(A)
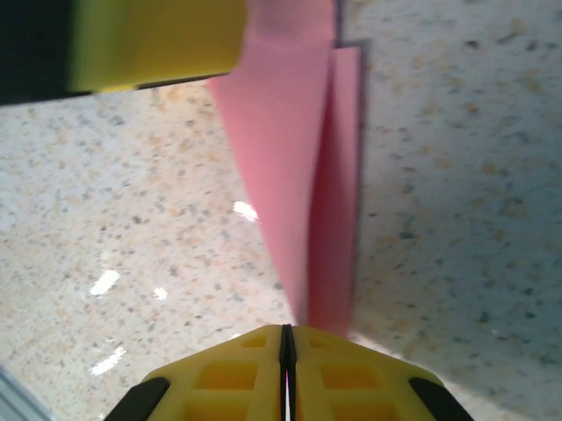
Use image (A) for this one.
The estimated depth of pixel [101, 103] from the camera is 12 cm.
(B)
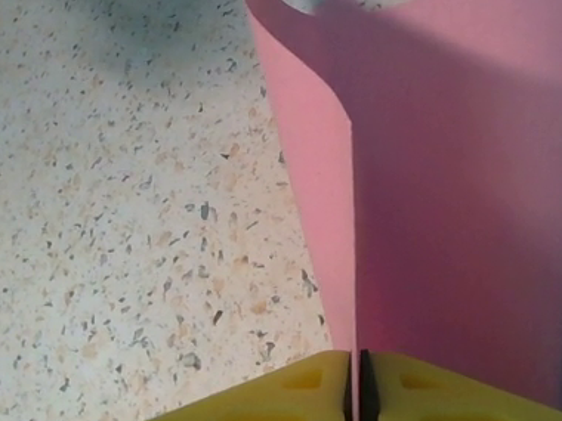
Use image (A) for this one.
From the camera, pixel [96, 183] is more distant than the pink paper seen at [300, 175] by 5 cm.
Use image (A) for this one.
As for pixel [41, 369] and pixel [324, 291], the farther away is pixel [41, 369].
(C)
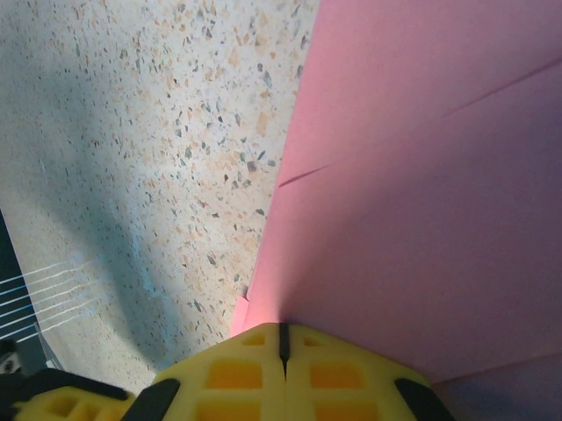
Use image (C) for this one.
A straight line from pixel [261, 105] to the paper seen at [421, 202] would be 4 cm long.
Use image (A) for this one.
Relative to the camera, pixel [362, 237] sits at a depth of 9 cm.
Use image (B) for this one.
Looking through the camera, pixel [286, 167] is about 15 cm away.
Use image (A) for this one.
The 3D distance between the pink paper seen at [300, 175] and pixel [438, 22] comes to 5 cm.
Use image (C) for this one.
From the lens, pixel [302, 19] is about 6 cm away.
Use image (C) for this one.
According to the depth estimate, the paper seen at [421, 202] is 6 cm from the camera.
